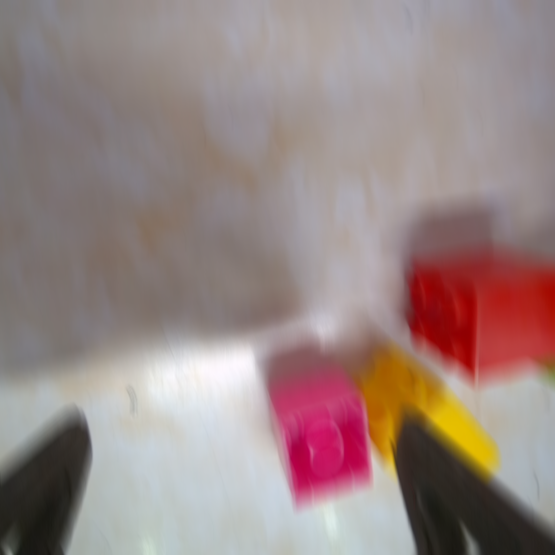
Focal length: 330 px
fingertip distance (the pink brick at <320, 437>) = 1.5 inches.
